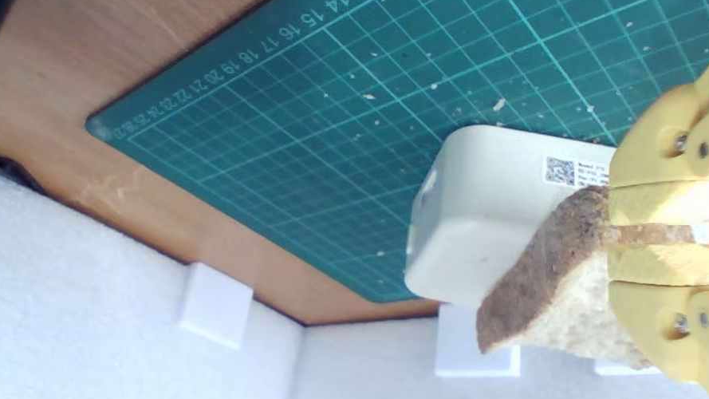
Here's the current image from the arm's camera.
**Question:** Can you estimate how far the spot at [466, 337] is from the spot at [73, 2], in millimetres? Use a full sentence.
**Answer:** The straight-line distance between the spot at [73, 2] and the spot at [466, 337] is 391 millimetres.

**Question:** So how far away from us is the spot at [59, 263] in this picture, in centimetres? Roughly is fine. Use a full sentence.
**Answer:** The spot at [59, 263] lies at roughly 46 centimetres from the camera.

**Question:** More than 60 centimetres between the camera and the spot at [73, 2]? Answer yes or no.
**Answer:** no

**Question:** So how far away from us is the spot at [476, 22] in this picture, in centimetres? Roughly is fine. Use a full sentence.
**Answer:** Along the camera's viewing axis, the spot at [476, 22] is 26 centimetres out.

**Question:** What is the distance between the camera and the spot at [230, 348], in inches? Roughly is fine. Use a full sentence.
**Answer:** Looking through the camera, the spot at [230, 348] is about 23 inches away.

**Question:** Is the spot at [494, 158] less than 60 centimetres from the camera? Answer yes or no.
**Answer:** yes

